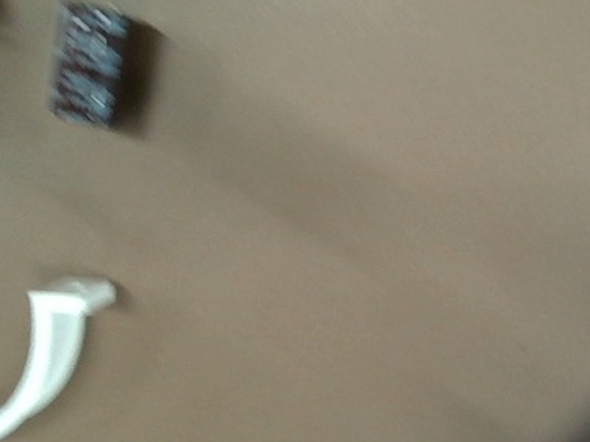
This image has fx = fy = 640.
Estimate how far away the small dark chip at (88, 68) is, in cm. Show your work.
Actual size ≈ 4.6 cm
Edges: (81, 121), (97, 5)
Size in pixels = √((97 - 81)² + (121 - 5)²) = 117 px
Depth = focal length · actual size / size in pixels = 640 · 4.6 / 117 = 25.2 cm
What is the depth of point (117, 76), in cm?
26.3
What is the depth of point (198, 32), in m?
0.271
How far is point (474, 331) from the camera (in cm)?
28.5
